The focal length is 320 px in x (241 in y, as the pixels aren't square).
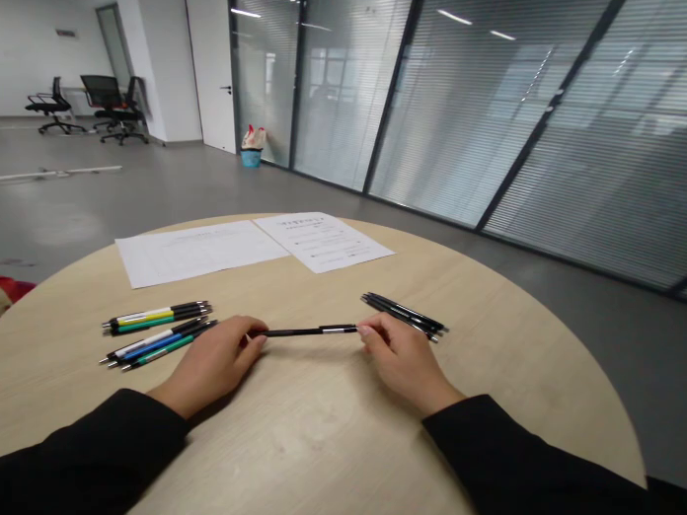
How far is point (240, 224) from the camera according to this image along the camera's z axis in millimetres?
740

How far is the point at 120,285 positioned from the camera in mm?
485

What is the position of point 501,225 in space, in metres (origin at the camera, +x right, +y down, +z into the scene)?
(1.244, -0.344, 2.736)

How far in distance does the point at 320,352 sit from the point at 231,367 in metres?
0.14

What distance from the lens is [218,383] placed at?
314 millimetres

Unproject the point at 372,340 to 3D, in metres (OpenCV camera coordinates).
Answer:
(0.031, 0.129, 0.380)

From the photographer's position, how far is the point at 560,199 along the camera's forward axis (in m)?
2.94

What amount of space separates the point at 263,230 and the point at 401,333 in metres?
0.48

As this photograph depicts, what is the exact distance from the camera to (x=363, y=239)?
2.482 feet

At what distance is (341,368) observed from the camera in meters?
0.42

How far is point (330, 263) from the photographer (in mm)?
637

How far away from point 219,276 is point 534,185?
313.0cm

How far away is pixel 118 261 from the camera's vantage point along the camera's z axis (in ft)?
1.75

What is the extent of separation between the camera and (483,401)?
0.35m

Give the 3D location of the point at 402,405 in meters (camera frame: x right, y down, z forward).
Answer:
(0.065, 0.228, 0.384)
